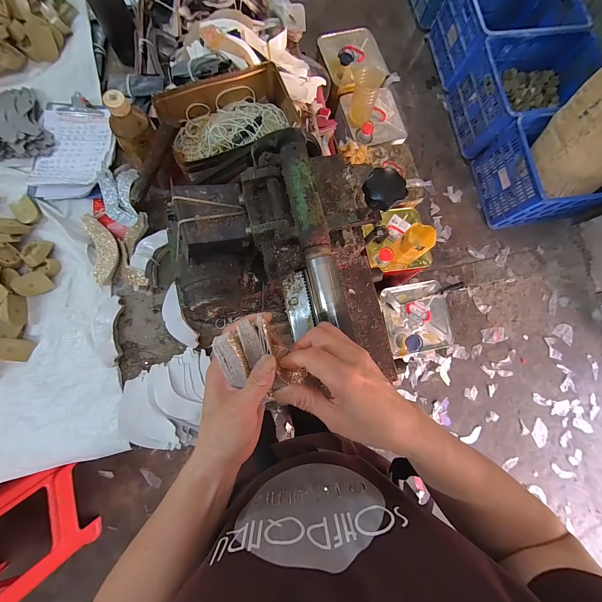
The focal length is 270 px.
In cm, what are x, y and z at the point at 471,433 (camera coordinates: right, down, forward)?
(82.1, 63.9, 129.0)

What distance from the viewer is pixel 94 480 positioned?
1.039 meters

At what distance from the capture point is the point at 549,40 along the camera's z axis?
1.259 metres

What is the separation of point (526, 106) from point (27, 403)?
220.8 centimetres

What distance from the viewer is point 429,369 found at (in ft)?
4.220

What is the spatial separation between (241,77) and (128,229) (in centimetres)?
35.6

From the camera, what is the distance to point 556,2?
137.8 centimetres

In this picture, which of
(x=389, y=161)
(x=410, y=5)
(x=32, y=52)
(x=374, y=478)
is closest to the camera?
(x=374, y=478)

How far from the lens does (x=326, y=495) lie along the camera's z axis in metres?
0.257

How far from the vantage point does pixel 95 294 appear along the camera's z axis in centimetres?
52.4

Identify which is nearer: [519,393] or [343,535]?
[343,535]

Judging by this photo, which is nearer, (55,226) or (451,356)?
(55,226)

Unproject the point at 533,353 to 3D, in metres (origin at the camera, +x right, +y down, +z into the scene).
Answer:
(1.191, 0.266, 1.370)

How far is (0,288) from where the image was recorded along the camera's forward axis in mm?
490

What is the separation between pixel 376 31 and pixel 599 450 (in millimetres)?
2623

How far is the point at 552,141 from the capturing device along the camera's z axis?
117.5 cm

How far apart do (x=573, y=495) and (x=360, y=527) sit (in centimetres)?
193.6

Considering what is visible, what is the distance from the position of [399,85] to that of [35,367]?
6.555 feet

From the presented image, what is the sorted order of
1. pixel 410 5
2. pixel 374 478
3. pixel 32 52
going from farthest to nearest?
pixel 410 5 → pixel 32 52 → pixel 374 478

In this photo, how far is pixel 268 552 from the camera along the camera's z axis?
19.6 centimetres

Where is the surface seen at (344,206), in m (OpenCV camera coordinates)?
(0.059, -0.129, 0.368)

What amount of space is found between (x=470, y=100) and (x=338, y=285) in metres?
1.646

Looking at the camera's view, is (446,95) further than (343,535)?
Yes
